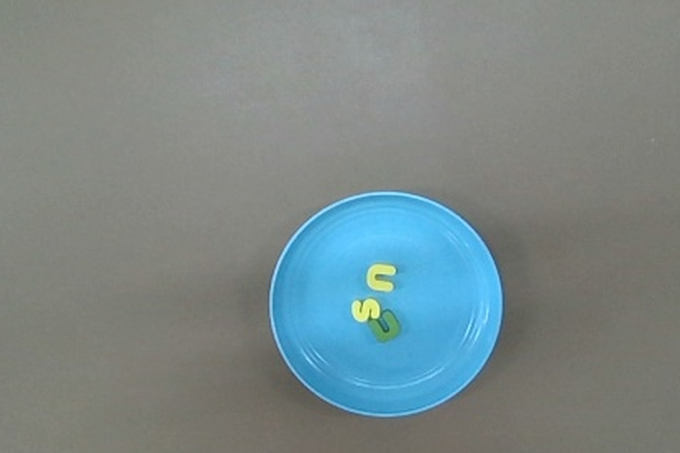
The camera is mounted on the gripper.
<question>How much is the width of the blue plate at <403, 361>?</question>
<answer>Approx. 196 millimetres</answer>
